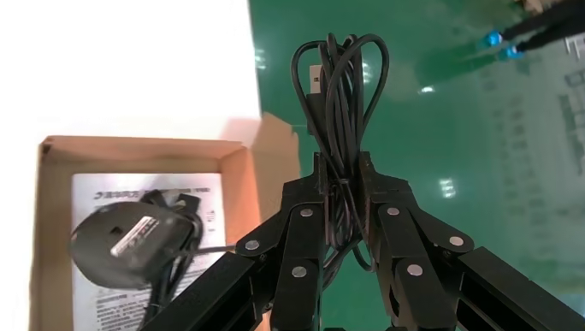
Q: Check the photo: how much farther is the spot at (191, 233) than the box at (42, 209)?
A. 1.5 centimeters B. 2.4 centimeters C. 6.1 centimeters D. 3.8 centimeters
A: C.
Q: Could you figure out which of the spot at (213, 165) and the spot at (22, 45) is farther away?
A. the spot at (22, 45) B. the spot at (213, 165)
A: B.
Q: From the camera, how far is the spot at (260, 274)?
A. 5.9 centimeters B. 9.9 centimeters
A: B.
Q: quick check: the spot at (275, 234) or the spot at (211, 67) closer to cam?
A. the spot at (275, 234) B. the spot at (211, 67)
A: A.
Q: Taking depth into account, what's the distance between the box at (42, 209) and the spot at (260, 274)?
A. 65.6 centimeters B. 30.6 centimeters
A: B.
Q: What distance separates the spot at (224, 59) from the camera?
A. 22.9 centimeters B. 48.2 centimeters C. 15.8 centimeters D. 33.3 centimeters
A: B.
